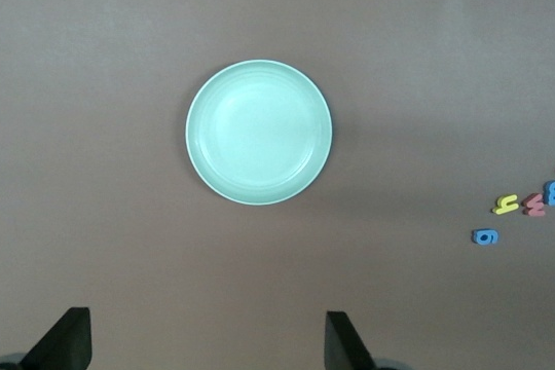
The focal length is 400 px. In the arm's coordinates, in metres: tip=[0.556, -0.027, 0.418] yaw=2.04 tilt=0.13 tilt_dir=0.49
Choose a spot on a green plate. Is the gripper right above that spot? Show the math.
Green plate: at (257, 133)
Spot straight below the gripper: (226, 161)
Error right in the image ≈ 0.046 m
Error up in the image ≈ 0.040 m
Image right, in the arm's axes = (cos(yaw), sin(yaw)) = (cos(2.04), sin(2.04)) = (-0.452, 0.892)
Image up, in the arm's axes = (-sin(yaw), cos(yaw)) = (-0.892, -0.452)
Move = error right * image right + error up * image up = 0.046 * (-0.452, 0.892) + 0.040 * (-0.892, -0.452) = (-0.056, 0.023) m
Target = tip + move = (0.556, -0.027) + (-0.056, 0.023) = (0.500, -0.004) m
Distance to move = sqrt((-0.056)^2 + 0.023^2) = 0.061 m
Lined up (within 0.02 m)? 0.061 >= 0.02, so no
